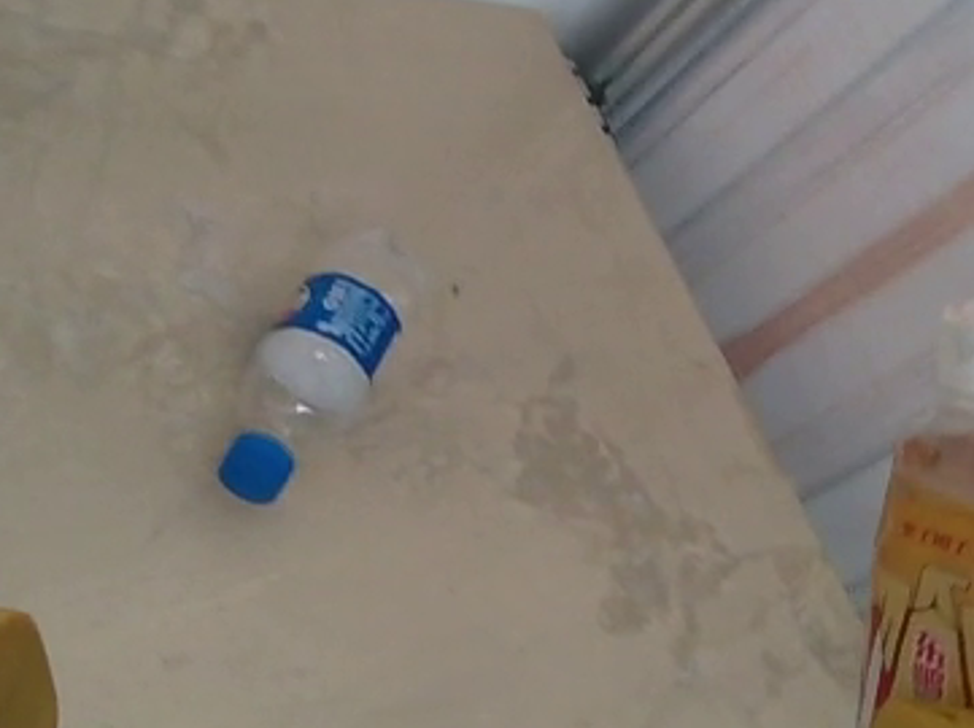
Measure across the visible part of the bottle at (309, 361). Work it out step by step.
Real span ≈ 5.7 cm
Edge pixels: (270, 333), (365, 403)
Apparent span = sqrt((365 - 270)^2 + (403 - 333)^2) = 118 px
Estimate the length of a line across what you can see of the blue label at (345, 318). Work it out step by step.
Real span ≈ 4.9 cm
Edge pixels: (302, 294), (389, 343)
Apparent span = sqrt((389 - 302)^2 + (343 - 294)^2) = 100 px
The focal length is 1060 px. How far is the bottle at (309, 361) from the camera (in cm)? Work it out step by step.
Distance from the camera = focal length * real span / apparent span = 1060 * 5.7 / 118 = 51.2 cm
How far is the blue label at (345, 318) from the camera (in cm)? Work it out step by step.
Distance from the camera = focal length * real span / apparent span = 1060 * 4.9 / 100 = 51.9 cm
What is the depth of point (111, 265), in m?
0.515
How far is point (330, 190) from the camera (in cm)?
63.1
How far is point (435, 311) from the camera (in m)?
0.629
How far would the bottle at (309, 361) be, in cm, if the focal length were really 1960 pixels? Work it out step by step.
Distance from the camera = focal length * real span / apparent span = 1960 * 5.7 / 118 = 94.7 cm
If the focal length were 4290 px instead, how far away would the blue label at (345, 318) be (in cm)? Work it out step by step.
Distance from the camera = focal length * real span / apparent span = 4290 * 4.9 / 100 = 210.2 cm
